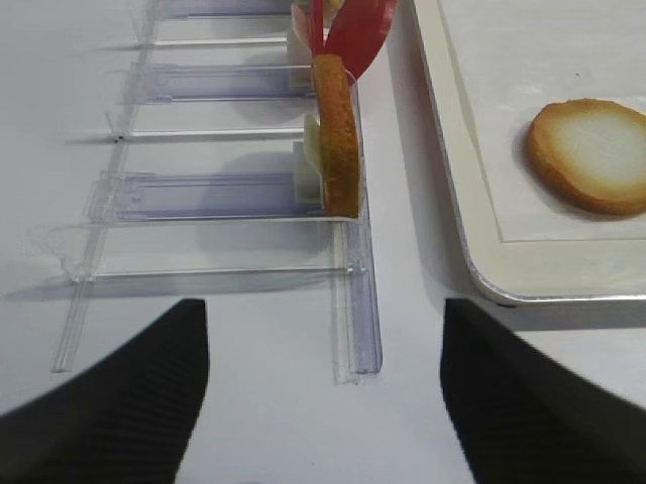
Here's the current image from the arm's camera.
distance camera the bins at <217, 197>
No need to be exact. Answer: The bins at <217, 197> has a depth from the camera of 13 inches.
Which lies at the greater depth: the spot at pixel <178, 257> or the spot at pixel <60, 438>? Answer: When the spot at pixel <178, 257> and the spot at pixel <60, 438> are compared by camera distance, the farther is the spot at pixel <178, 257>.
depth of the spot at pixel <630, 19>
No need to be exact. Answer: Looking through the camera, the spot at pixel <630, 19> is about 17 inches away.
is the spot at pixel <381, 447> nearer to camera compared to the spot at pixel <489, 236>
Reply YES or NO. Answer: YES
Does the gap between the lens and the spot at pixel <523, 196> exceed 11 inches? Reply YES or NO. Answer: YES
